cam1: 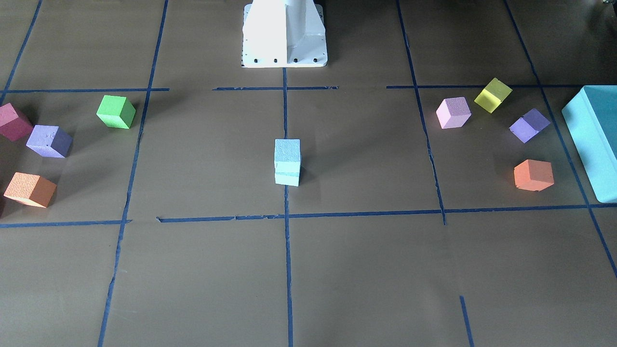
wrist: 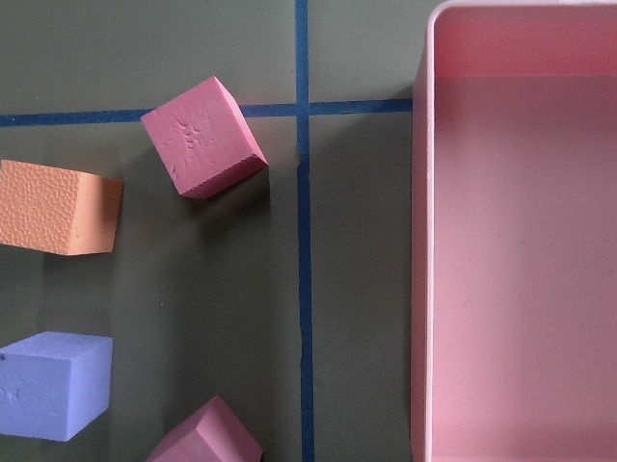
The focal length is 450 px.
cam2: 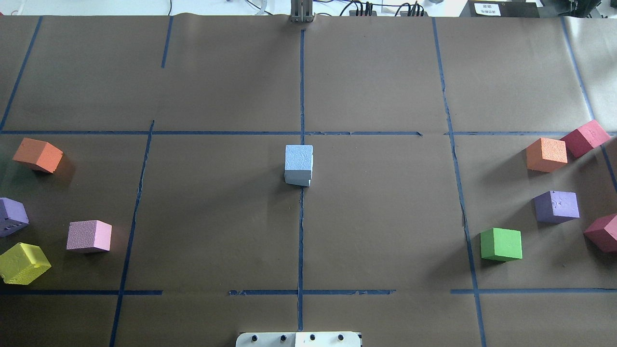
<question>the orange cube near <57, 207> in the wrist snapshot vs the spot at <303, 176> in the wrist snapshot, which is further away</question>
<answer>spot at <303, 176> in the wrist snapshot</answer>
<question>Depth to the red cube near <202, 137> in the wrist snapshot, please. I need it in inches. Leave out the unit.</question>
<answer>12.1</answer>
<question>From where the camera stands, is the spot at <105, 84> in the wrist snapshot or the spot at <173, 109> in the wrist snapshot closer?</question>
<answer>spot at <173, 109> in the wrist snapshot</answer>
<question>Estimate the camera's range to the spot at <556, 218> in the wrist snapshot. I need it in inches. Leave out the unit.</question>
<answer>13.6</answer>
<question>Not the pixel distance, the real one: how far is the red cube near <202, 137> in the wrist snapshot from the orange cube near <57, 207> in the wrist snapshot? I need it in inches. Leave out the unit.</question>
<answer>4.5</answer>
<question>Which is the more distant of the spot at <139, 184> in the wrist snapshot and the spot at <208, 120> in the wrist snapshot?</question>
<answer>spot at <139, 184> in the wrist snapshot</answer>
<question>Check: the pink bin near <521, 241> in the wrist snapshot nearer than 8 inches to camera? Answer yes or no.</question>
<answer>No.</answer>
